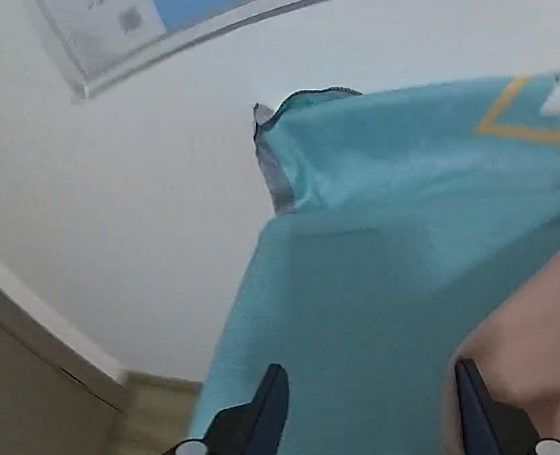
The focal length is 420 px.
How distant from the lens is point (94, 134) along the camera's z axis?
444 millimetres

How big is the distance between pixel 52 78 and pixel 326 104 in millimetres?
306

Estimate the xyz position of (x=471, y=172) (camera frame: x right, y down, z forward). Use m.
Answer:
(0.152, -0.047, 0.308)

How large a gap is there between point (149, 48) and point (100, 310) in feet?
2.292

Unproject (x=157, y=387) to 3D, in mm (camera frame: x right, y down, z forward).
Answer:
(-401, 481, 1203)

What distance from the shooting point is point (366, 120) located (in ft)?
1.064

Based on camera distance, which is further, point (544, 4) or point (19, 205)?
point (19, 205)

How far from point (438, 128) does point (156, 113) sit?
0.266 meters

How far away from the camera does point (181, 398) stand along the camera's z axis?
1.194 meters

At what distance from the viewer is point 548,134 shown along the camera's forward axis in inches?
10.61

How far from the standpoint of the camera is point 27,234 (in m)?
0.713

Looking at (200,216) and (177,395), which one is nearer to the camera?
(200,216)

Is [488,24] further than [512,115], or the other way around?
[512,115]

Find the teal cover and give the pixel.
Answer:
[380,243]

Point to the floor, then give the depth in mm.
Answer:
(157, 411), 1172 mm

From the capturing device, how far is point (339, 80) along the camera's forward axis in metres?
0.312

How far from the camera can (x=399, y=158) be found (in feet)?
1.093

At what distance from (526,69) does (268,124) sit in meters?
0.216

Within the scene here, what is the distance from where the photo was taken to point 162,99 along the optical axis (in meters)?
0.379
